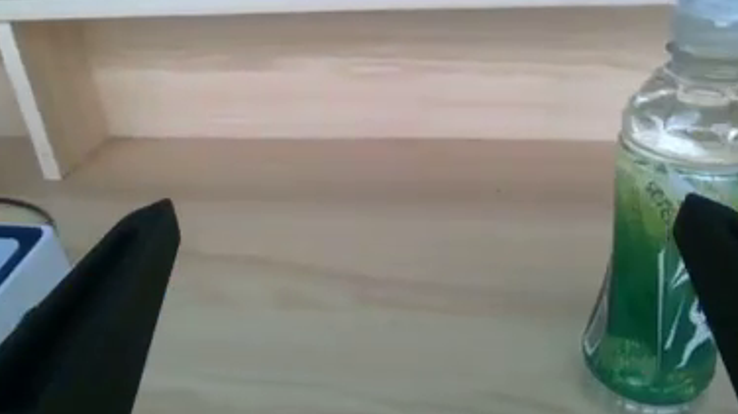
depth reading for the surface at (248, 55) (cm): 67.2
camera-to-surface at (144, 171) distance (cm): 66.6
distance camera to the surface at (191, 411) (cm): 38.7
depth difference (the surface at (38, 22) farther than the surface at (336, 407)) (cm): 24.7
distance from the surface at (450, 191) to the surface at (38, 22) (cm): 41.5
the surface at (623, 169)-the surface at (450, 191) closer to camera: surface at (623, 169)
